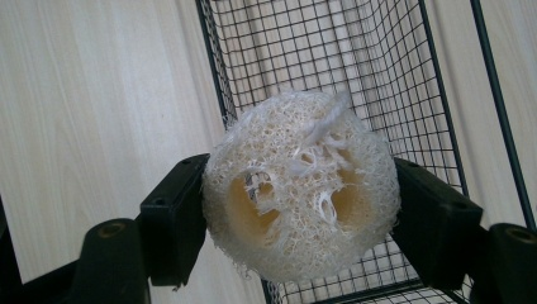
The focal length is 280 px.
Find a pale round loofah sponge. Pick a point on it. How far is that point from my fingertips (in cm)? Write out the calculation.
Where the fingertips would meet: pixel (289, 167), depth ≈ 11.2 cm
Pale round loofah sponge: pixel (300, 186), depth ≈ 7.0 cm
Ahead = object depth − fingertip depth = 7.0 − 11.2 = -4.2 cm
Right of the fingertips ≈ 0.0 cm
Down from the fingertips ≈ 0.2 cm
Total distance = √(ahead² + right² + down²) = √((-4.2)² + 0.0² + 0.2²) = 4.2 cm
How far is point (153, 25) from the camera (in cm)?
26.3
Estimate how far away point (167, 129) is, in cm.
26.3
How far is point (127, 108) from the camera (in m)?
0.263
